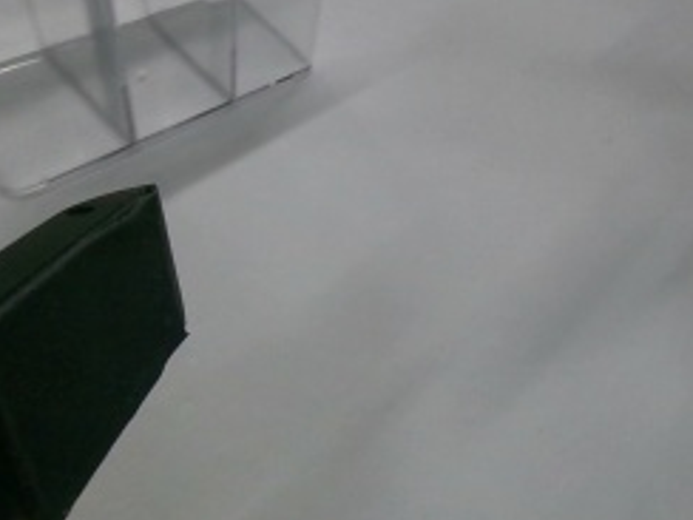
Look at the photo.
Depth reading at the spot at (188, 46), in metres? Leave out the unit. 0.213
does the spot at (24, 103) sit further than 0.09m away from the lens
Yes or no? yes
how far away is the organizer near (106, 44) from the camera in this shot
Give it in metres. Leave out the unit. 0.192
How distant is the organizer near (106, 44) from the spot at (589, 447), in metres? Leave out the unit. 0.193
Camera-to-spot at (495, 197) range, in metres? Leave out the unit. 0.243
